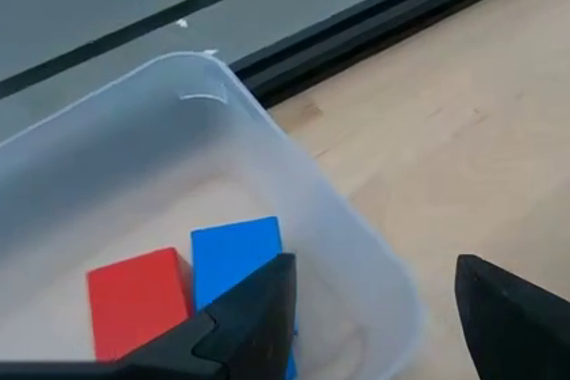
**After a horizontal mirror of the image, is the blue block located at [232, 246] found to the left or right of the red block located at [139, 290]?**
left

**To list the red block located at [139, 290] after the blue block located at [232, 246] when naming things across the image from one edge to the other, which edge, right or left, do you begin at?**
right

